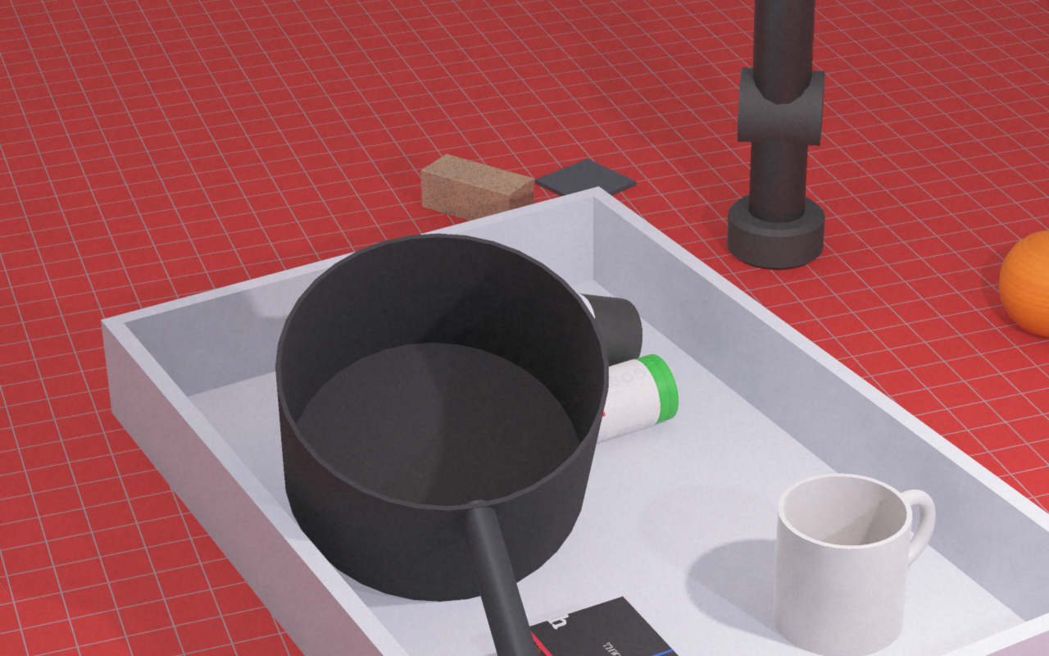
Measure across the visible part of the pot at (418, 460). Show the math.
Real size ≈ 22.7 cm
Edges: (380, 591), (485, 239)
Size in the image = √((485 − 380)² + (591 − 239)²) = 367 px
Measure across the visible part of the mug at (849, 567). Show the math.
Real size ≈ 7.8 cm
Edges: (776, 549), (905, 581)
Size in the image = √((905 − 776)² + (581 − 549)²) = 133 px
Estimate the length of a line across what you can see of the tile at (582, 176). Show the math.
Real size ≈ 7.3 cm
Edges: (538, 178), (626, 176)
Size in the image = √((626 − 538)² + (178 − 176)²) = 88 px
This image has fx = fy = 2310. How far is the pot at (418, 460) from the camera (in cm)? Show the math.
Distance = focal length × real size ÷ size in the image = 2310 × 22.7 ÷ 367 = 142.9 cm
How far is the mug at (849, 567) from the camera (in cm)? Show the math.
Distance = focal length × real size ÷ size in the image = 2310 × 7.8 ÷ 133 = 135.5 cm
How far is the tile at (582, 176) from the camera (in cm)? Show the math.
Distance = focal length × real size ÷ size in the image = 2310 × 7.3 ÷ 88 = 191.6 cm
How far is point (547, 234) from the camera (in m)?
1.74
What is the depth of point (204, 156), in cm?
199.0
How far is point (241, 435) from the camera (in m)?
1.59
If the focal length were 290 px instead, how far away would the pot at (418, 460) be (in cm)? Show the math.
Distance = focal length × real size ÷ size in the image = 290 × 22.7 ÷ 367 = 17.9 cm
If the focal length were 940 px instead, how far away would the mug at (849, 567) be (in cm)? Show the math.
Distance = focal length × real size ÷ size in the image = 940 × 7.8 ÷ 133 = 55.1 cm
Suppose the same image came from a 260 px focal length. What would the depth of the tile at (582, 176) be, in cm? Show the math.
Distance = focal length × real size ÷ size in the image = 260 × 7.3 ÷ 88 = 21.6 cm
